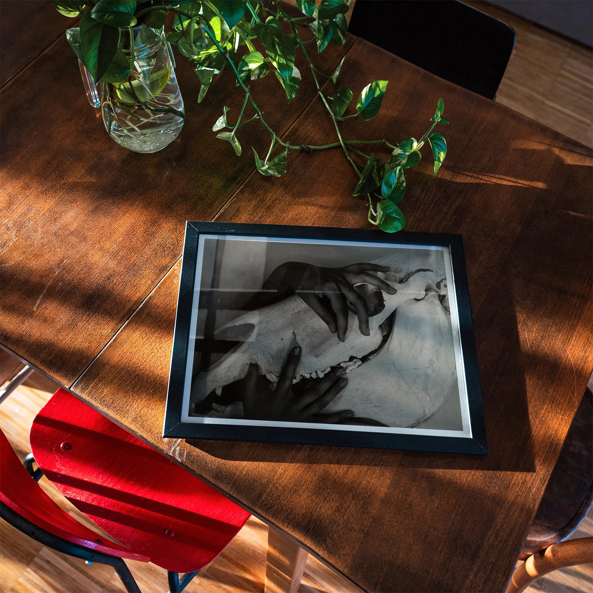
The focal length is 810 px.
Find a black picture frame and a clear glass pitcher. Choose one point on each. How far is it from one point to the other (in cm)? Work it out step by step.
Black picture frame: pixel (324, 434), depth ≈ 109.9 cm
Clear glass pitcher: pixel (140, 95), depth ≈ 117.6 cm
Difference across the image ≈ 54.8 cm
Depth difference = 117.6 - 109.9 = 7.7 cm
Total distance = √(difference across the image² + depth difference²) = √(54.8² + 7.7²) = 55.3 cm
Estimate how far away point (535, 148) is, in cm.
136.5
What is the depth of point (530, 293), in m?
1.227
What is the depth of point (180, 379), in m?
1.123
